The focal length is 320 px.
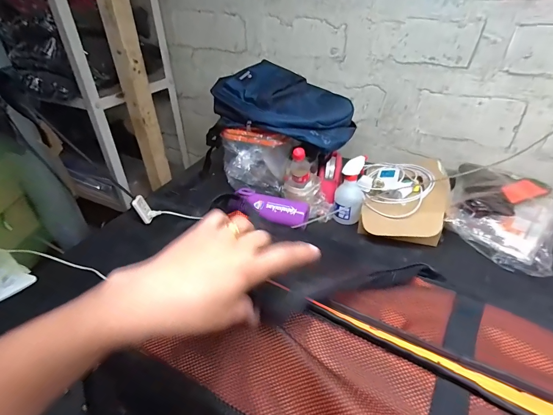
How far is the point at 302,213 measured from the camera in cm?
85.9

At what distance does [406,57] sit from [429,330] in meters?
0.958

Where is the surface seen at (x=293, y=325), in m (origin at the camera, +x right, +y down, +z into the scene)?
(0.016, 0.110, 0.299)

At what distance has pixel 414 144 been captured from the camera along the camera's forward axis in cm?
115.8

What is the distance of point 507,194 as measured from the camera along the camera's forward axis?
84.5cm

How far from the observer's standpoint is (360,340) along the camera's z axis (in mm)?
291

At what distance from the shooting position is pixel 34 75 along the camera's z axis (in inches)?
43.61

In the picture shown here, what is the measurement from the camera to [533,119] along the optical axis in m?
0.949

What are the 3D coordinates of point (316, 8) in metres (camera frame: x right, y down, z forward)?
(0.134, -0.667, 1.070)

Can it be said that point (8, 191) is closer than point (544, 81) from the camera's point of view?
No

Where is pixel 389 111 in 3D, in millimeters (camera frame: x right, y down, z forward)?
(399, -341, 1129)

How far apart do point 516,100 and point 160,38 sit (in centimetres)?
132.4

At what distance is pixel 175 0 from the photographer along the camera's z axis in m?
1.276

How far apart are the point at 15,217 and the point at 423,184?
1.293 meters

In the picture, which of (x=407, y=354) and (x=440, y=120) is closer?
(x=407, y=354)

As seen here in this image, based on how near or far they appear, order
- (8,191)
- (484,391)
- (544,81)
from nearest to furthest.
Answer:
(484,391) < (544,81) < (8,191)

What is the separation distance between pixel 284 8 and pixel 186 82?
1.937 feet

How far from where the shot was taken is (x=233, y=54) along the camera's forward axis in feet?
4.376

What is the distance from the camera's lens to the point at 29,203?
1.088m

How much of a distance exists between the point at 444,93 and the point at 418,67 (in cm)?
11.8

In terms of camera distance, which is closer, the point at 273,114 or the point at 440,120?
the point at 273,114

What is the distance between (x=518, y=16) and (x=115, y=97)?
130.3 centimetres

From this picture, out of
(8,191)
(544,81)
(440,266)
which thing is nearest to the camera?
(440,266)
